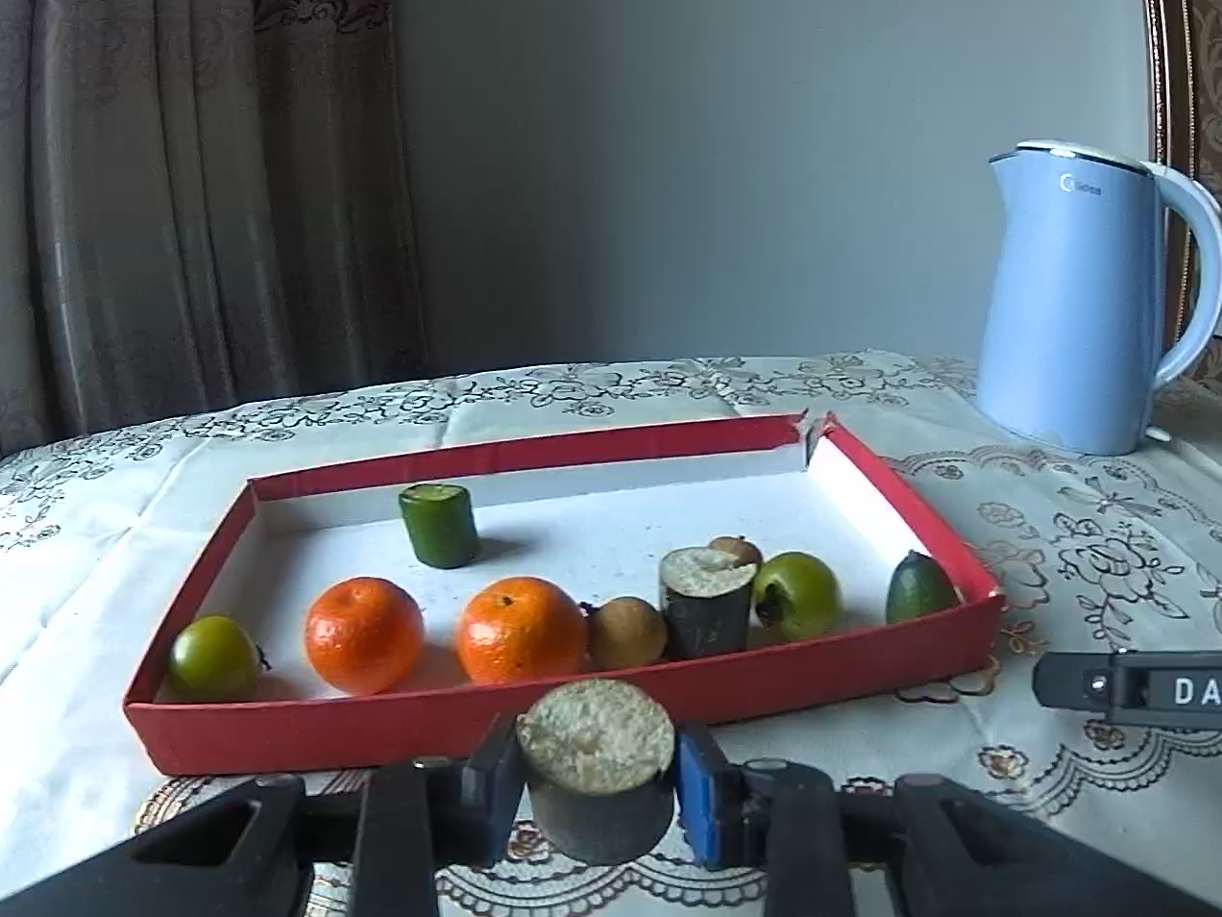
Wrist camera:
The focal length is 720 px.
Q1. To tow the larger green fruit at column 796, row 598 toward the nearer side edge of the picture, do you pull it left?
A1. no

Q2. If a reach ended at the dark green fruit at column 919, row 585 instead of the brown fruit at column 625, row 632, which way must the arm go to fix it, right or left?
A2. left

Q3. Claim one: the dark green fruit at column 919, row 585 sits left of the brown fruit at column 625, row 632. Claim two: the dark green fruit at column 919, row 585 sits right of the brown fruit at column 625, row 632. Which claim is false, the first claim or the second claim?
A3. the first claim

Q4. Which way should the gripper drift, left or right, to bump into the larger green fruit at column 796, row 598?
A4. right

